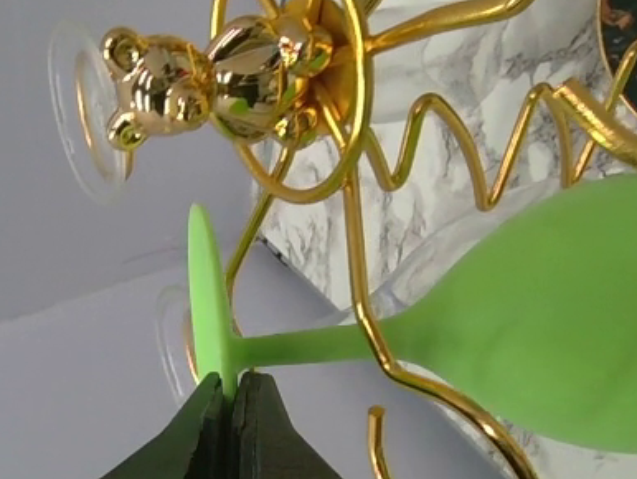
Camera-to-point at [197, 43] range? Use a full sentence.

Looking through the camera, the point at [197, 43] is about 631 millimeters away.

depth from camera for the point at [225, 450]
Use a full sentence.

Judging by eye, the point at [225, 450] is 93 millimeters from the camera.

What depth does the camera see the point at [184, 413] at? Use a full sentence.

Looking through the camera, the point at [184, 413] is about 111 millimeters away.

